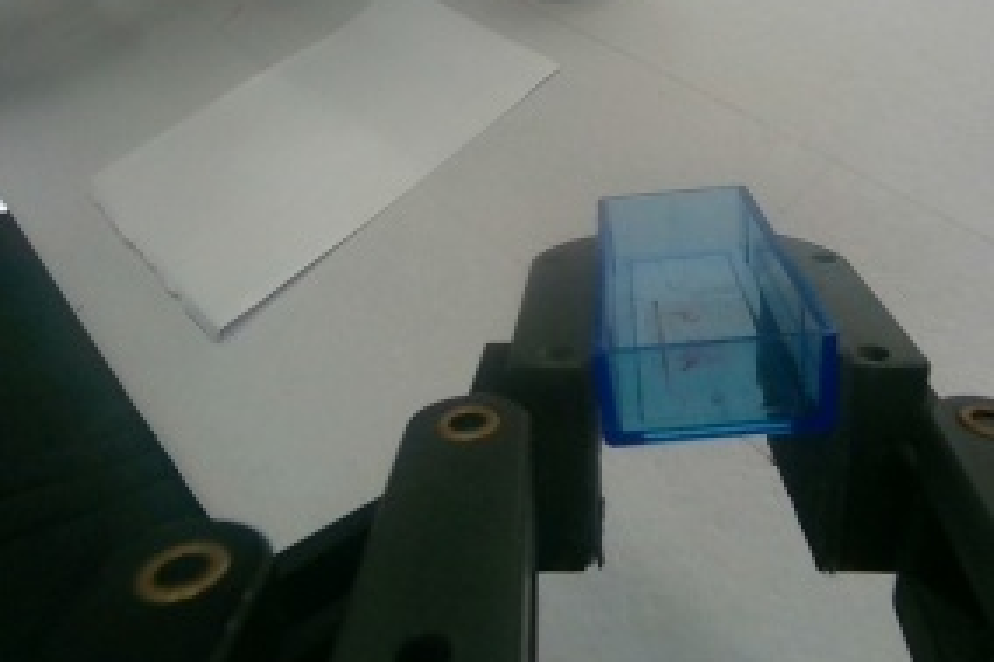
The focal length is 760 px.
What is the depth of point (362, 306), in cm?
23.3
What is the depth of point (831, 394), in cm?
7.5
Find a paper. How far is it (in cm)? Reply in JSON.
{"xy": [257, 183], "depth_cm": 27.1}
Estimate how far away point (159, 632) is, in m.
0.051
